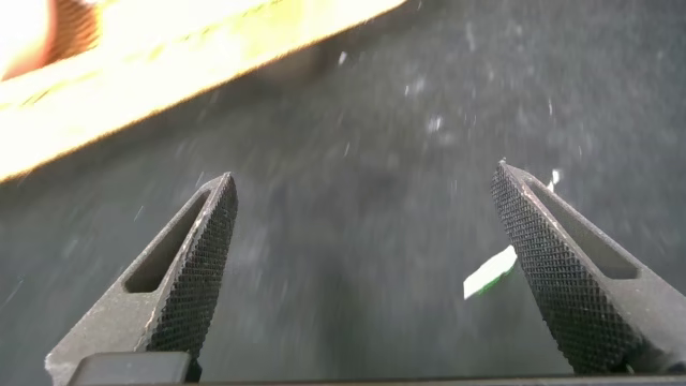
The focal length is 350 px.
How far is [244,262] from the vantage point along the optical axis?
22.7 centimetres

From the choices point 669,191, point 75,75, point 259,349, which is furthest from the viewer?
point 669,191

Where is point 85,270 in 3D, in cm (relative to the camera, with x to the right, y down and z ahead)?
(-15.7, 4.9, 21.4)

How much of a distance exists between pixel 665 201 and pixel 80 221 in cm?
43.6

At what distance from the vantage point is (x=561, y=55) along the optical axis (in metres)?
0.300

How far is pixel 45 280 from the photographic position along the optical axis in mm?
210

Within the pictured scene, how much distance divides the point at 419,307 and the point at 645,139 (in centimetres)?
24.6

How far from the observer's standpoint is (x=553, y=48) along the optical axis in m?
0.301

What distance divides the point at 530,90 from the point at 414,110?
105 mm

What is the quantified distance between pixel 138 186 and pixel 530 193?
229 millimetres

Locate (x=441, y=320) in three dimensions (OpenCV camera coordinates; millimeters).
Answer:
(71, 87, 234)

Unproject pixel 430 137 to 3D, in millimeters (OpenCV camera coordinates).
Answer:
(72, -41, 266)

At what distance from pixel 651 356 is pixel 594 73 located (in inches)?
12.63

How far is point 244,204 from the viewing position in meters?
0.236

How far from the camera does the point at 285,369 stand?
0.705ft

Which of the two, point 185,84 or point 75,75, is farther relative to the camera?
point 185,84

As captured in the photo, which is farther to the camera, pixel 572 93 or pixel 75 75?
pixel 572 93

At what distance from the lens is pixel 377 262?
0.781 ft

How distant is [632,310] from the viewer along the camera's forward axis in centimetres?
6.8

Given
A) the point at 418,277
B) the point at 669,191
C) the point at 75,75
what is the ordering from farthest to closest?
the point at 669,191 → the point at 418,277 → the point at 75,75

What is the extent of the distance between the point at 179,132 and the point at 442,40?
8.73 inches

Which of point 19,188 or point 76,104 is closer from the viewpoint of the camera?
point 76,104

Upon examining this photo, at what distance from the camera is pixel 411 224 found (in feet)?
0.811
